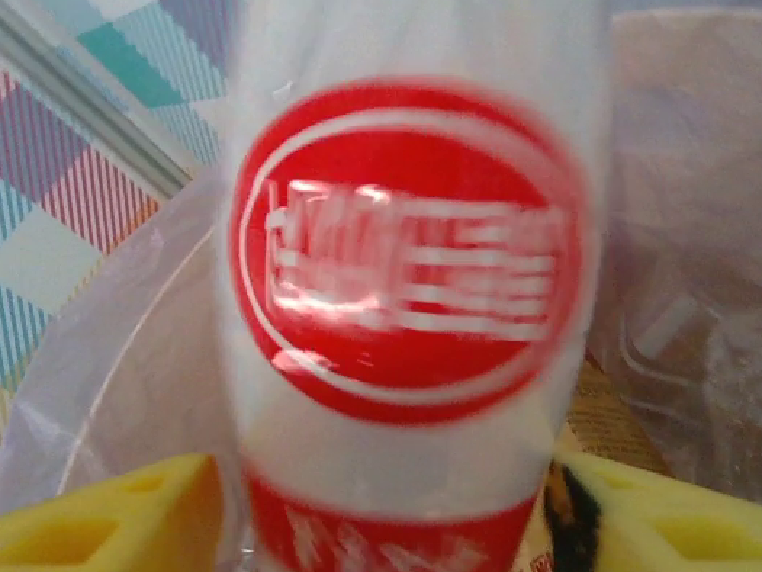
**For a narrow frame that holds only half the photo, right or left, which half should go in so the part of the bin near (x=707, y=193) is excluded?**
left

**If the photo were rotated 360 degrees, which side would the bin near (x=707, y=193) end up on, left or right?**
right

